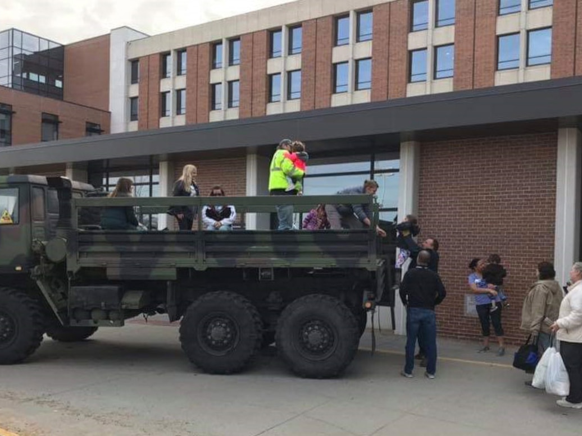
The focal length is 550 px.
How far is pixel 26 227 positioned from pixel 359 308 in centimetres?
458

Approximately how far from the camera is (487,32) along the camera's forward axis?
99.7ft

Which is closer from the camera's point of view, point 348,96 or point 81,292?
point 81,292

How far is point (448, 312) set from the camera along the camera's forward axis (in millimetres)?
9580

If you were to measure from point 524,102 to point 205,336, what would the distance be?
18.6 feet

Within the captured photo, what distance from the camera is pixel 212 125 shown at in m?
11.1

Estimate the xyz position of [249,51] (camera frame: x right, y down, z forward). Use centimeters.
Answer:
(-295, -1176, 3863)

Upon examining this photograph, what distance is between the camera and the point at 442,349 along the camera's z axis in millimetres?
8620

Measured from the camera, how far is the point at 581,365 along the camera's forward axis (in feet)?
18.3

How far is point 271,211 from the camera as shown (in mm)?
7004

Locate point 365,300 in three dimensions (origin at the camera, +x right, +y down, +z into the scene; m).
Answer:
(0.93, 1.03, 6.83)

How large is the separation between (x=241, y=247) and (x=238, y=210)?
1.68 feet

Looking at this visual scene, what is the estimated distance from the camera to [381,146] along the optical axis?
10.8 m

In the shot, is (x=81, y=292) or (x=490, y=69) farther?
(x=490, y=69)

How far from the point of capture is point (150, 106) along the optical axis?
42648 mm

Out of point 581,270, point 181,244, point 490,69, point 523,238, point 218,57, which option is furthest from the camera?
point 218,57

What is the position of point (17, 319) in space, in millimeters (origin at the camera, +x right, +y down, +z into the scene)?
(-3593, 1327, 7195)

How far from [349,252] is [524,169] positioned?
4.18m

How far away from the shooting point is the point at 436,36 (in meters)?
31.9

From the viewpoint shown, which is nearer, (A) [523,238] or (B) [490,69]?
(A) [523,238]

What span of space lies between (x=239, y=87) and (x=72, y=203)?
32790 millimetres

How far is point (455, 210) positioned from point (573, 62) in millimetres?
23159

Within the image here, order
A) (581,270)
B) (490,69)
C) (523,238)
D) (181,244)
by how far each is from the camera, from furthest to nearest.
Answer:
(490,69) > (523,238) > (181,244) > (581,270)
